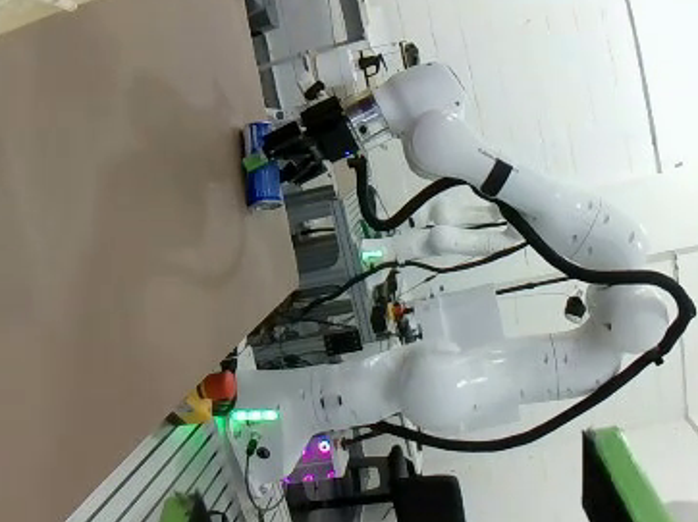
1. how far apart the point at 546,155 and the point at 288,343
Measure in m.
~2.33 m
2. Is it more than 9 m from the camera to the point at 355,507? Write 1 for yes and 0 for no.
0
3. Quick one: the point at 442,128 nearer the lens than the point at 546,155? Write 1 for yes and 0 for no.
1
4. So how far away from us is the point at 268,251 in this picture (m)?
~1.17 m
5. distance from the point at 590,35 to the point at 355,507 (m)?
~3.54 m
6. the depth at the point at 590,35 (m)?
~4.37 m
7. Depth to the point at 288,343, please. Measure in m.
~3.63 m
